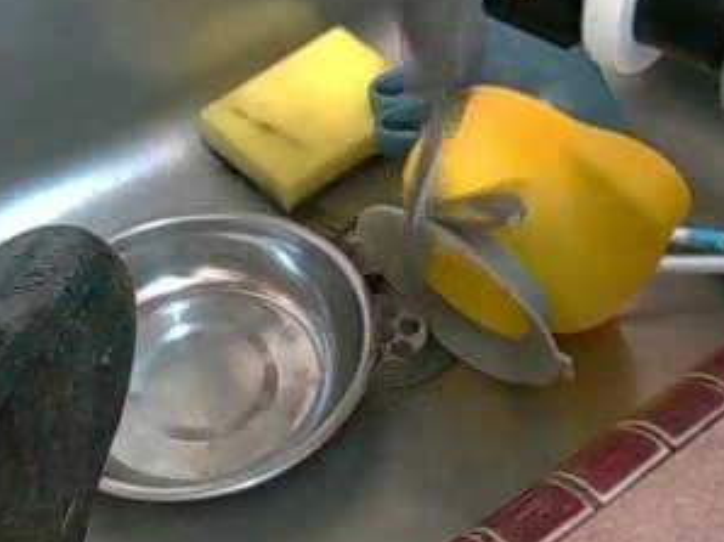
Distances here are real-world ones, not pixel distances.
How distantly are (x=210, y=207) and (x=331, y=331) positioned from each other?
103 millimetres

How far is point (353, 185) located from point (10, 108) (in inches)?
6.13

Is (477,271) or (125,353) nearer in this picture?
(125,353)

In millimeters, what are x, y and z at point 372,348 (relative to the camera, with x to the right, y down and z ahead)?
(4, 29, 373)

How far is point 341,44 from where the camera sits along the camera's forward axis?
0.49 m

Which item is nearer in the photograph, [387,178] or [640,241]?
[640,241]

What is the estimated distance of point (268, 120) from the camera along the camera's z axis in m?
0.47

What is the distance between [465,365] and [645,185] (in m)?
0.11

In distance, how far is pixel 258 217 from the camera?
422mm

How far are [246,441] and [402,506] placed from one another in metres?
0.06

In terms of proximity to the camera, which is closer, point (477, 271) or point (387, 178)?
point (477, 271)

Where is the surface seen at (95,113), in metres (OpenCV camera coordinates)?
(-0.122, -0.073, 0.445)

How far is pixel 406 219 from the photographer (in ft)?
1.20

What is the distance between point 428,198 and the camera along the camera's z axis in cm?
35.8

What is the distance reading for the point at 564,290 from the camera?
35.2 centimetres

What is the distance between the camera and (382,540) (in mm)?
349

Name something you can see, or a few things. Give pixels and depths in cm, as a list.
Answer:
- yellow sponge [300,117]: 46.7 cm
- metal utensil [443,271]: 37.6 cm
- yellow cup [547,205]: 33.8 cm

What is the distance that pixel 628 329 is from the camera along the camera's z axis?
0.40 meters
